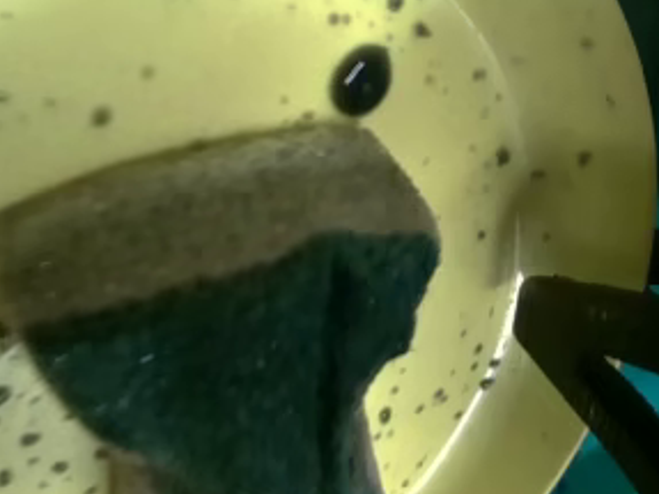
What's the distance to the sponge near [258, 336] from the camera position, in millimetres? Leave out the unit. 83
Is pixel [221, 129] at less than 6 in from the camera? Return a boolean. true
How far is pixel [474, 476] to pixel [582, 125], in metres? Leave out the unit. 0.085
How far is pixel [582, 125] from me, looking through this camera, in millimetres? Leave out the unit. 121
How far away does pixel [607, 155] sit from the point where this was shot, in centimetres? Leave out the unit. 12.1
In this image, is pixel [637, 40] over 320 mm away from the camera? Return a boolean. false
